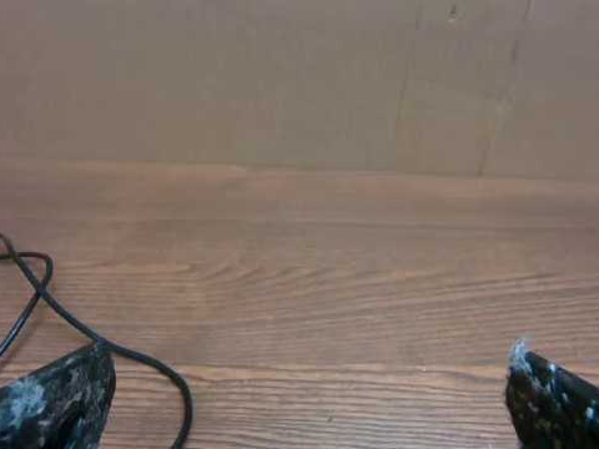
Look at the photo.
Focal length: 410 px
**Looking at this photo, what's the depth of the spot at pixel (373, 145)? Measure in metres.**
From the lens, the spot at pixel (373, 145) is about 0.61 metres away.

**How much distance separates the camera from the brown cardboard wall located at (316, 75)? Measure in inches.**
From the lens, the brown cardboard wall located at (316, 75) is about 22 inches away.

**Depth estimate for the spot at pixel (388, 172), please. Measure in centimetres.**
Measured from the camera, the spot at pixel (388, 172) is 62 centimetres away.

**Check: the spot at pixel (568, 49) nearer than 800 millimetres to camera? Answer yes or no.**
yes

